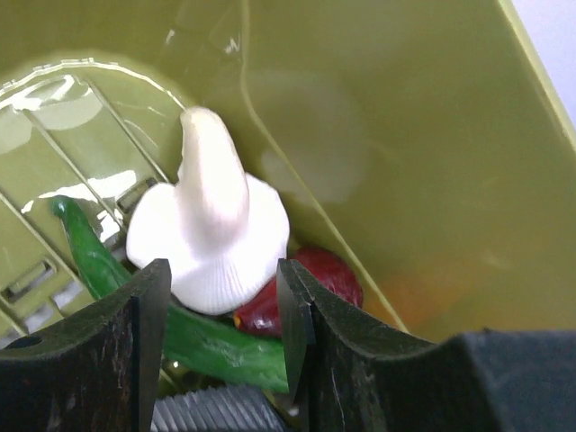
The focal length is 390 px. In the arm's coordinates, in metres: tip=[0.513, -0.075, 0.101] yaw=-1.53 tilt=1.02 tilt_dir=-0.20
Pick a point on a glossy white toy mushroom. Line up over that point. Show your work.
Glossy white toy mushroom: pixel (213, 225)
Where the gripper would land: (198, 265)
Error right in the image ≈ 0.004 m
Error up in the image ≈ 0.019 m
Image right, in the arm's axes = (cos(yaw), sin(yaw)) = (cos(-1.53), sin(-1.53)) = (0.041, -0.999)
Image up, in the arm's axes = (-sin(yaw), cos(yaw)) = (0.999, 0.041)
Move = error right × image right + error up × image up = 0.004 × (0.041, -0.999) + 0.019 × (0.999, 0.041) = (0.019, -0.003) m
Goal = tip + move = (0.513, -0.075) + (0.019, -0.003) = (0.532, -0.078) m
Distance to move = √(0.019² + (-0.003)²) = 0.019 m
Lined up before the move (within 0.02 m)? 0.019 < 0.02, so yes
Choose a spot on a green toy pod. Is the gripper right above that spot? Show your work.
Green toy pod: pixel (90, 256)
Where the gripper would land: (198, 265)
Error right in the image ≈ -0.048 m
Error up in the image ≈ 0.005 m
Image right, in the arm's axes = (cos(yaw), sin(yaw)) = (cos(-1.53), sin(-1.53)) = (0.041, -0.999)
Image up, in the arm's axes = (-sin(yaw), cos(yaw)) = (0.999, 0.041)
Move = error right × image right + error up × image up = -0.048 × (0.041, -0.999) + 0.005 × (0.999, 0.041) = (0.003, 0.048) m
Goal = tip + move = (0.513, -0.075) + (0.003, 0.048) = (0.516, -0.027) m
Distance to move = √(0.003² + 0.048²) = 0.048 m
Lined up (within 0.02 m)? 0.048 ≥ 0.02, so no
